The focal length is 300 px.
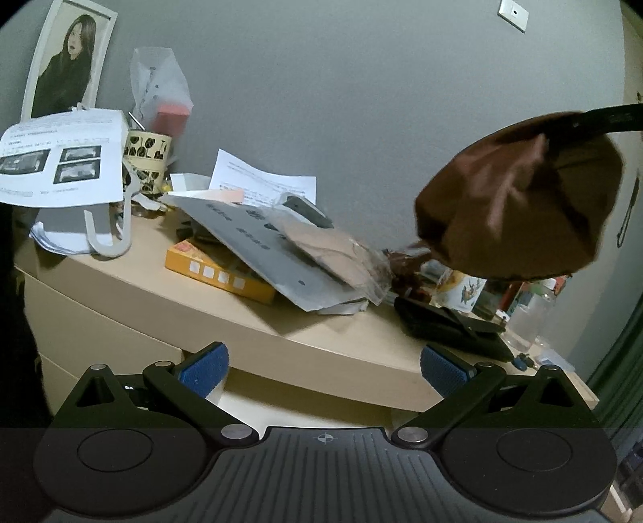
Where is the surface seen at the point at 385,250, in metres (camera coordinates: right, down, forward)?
(0.126, -0.054, 0.619)

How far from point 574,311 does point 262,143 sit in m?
1.132

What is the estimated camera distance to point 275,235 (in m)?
0.299

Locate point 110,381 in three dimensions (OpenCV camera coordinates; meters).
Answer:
(-0.071, 0.035, 0.076)

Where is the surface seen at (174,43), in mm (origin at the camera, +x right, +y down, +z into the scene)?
(-337, -521, 449)

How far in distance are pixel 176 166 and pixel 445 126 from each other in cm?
58.0

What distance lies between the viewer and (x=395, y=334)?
30.8 centimetres

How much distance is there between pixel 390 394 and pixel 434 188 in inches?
7.56

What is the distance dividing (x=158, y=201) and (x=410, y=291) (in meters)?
0.396

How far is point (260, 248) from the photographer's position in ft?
0.833

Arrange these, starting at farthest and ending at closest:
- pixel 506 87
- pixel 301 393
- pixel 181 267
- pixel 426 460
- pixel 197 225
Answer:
1. pixel 506 87
2. pixel 301 393
3. pixel 197 225
4. pixel 181 267
5. pixel 426 460

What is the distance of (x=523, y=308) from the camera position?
384 mm

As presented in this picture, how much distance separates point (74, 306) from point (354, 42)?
649 millimetres

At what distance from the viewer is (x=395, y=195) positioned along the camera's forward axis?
595 millimetres

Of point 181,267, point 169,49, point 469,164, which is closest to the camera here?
point 469,164

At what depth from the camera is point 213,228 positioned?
255 mm

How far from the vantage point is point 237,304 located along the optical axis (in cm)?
25.7

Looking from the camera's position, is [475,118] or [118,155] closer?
[118,155]

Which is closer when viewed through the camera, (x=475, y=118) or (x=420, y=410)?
(x=420, y=410)

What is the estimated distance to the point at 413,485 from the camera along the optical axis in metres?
0.042

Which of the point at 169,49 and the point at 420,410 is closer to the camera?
the point at 420,410

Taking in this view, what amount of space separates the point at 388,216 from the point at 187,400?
0.587 m

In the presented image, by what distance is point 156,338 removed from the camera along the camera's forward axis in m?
0.239
